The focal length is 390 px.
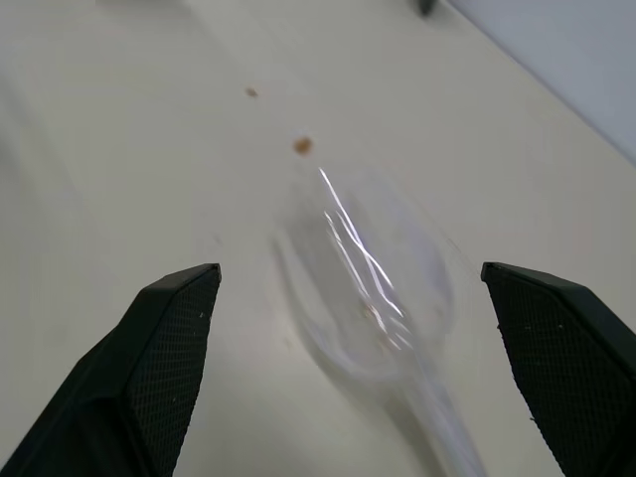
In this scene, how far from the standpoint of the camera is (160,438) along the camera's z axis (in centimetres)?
6.6

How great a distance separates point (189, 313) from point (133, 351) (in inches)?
0.77

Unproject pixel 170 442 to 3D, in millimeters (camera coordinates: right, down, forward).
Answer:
(-25, 37, 71)

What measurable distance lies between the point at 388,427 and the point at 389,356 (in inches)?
1.52

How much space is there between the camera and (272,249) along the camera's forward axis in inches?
9.56

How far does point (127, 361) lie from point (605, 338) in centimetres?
7.7

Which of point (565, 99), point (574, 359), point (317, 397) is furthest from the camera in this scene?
point (565, 99)

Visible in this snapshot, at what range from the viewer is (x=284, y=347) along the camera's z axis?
0.684 ft

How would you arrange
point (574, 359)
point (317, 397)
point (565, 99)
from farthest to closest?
point (565, 99) > point (317, 397) > point (574, 359)

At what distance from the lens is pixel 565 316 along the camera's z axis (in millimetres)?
71

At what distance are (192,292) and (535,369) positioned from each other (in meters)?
0.073

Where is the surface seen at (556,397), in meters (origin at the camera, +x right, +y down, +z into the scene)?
(0.047, 0.030, 0.074)

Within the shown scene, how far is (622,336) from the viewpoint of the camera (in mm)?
65

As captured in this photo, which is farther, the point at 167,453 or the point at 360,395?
the point at 360,395

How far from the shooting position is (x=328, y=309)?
233 millimetres

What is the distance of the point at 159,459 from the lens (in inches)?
2.64

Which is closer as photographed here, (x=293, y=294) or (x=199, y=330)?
(x=199, y=330)

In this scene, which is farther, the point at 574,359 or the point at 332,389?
the point at 332,389

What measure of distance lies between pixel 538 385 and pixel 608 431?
1.8cm

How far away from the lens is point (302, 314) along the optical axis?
22.5 centimetres

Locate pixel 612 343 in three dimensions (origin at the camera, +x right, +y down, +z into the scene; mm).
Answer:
(49, 17, 63)

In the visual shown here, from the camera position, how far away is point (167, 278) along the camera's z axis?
0.291ft
